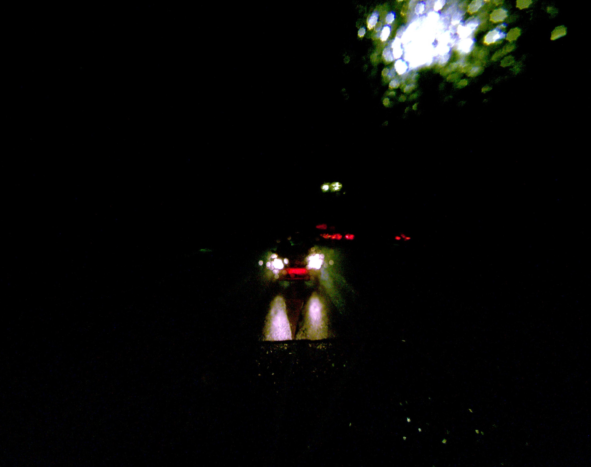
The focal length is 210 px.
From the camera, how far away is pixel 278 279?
6.29 m

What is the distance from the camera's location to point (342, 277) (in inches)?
310

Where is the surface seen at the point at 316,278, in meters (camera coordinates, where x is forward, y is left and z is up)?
(6.56, -0.62, -1.35)

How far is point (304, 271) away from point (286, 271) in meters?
0.53

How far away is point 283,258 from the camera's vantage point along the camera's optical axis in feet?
21.9

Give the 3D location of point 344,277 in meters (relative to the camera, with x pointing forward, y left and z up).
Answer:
(7.73, -1.77, -1.55)

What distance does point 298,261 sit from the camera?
6.22 m

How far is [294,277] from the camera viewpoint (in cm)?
629

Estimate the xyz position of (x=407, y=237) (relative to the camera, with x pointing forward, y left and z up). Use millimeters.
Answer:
(26581, -14152, -182)

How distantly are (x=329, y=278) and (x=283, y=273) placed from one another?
90.0 inches

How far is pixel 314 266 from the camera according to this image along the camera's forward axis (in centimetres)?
658

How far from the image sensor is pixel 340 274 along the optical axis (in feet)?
27.2

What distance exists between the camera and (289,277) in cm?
624

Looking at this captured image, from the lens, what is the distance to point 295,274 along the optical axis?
618cm

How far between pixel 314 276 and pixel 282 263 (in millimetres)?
1111

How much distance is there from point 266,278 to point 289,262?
6.89 feet
